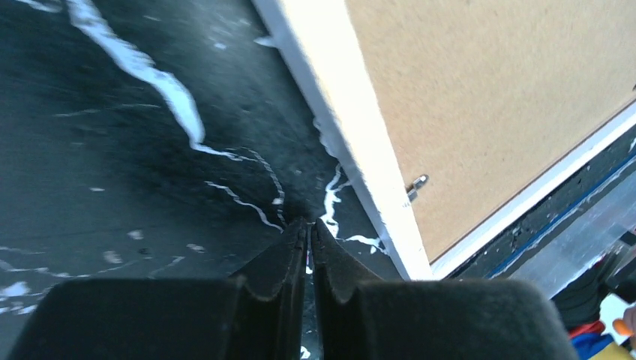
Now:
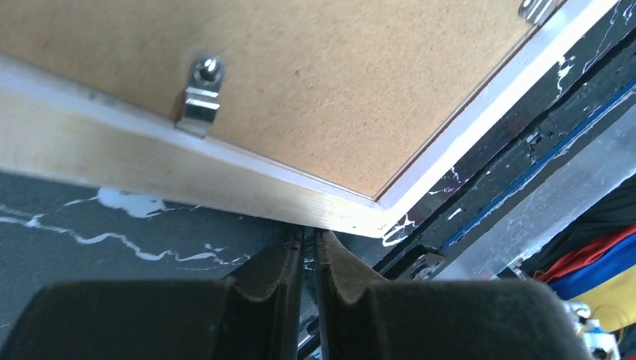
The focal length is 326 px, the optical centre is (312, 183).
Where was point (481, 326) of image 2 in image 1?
on the gripper
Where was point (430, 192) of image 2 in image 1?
hidden
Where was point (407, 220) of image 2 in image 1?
hidden
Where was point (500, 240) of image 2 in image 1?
hidden
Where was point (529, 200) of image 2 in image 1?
hidden
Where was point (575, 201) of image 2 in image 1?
hidden
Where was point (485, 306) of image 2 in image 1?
on the gripper
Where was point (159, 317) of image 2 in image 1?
on the gripper
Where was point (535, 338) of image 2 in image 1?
on the gripper
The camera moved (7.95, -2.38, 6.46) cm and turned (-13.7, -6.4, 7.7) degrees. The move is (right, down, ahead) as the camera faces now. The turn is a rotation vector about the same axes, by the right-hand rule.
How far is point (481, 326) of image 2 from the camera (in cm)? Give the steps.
Match in image 1: it moves with the camera, so can't triangulate
Depth ≈ 3.0 cm
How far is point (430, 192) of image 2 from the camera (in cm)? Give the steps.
Match in image 1: hidden, so can't triangulate
Depth ≈ 20.0 cm
